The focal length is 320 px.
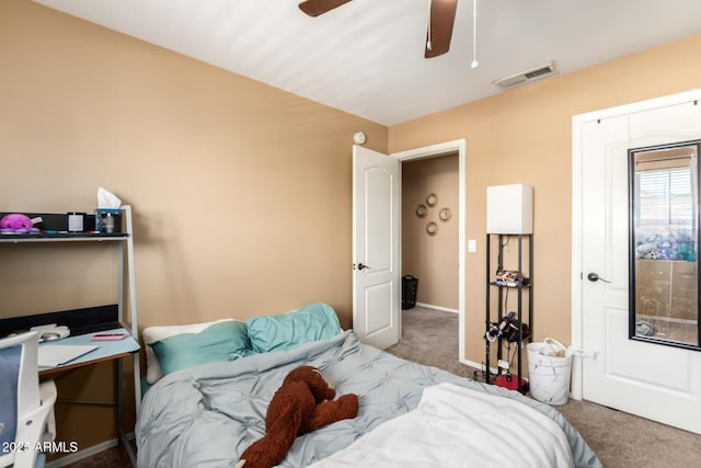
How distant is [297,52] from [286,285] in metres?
1.87

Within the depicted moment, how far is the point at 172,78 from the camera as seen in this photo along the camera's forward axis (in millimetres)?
2227

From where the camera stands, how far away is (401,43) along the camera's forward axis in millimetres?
2119

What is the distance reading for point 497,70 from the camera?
2512 millimetres

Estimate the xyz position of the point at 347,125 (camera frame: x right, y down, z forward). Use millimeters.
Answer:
(-29, -1160, 3400)

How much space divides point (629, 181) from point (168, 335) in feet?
10.9

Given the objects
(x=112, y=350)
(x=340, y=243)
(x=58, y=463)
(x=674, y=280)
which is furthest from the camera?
(x=340, y=243)

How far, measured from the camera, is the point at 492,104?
2986 mm

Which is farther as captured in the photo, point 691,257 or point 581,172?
point 581,172

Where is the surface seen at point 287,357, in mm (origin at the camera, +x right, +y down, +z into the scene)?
(-404, 793, 2037)

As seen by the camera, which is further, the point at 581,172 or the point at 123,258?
the point at 581,172

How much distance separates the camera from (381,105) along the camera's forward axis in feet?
10.5

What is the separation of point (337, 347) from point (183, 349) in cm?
99

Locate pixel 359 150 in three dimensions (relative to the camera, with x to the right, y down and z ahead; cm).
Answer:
(9, -83, 316)

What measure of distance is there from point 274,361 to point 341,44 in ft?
6.96

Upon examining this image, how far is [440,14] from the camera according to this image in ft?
4.43

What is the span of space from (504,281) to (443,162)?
3037 millimetres

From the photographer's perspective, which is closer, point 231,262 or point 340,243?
point 231,262

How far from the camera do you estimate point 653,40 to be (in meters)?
2.11

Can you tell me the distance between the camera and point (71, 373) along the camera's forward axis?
6.07 ft

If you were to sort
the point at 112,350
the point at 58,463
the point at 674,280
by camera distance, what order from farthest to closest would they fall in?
the point at 674,280 → the point at 58,463 → the point at 112,350

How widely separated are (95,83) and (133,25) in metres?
0.43

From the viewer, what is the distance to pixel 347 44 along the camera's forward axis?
7.04 ft
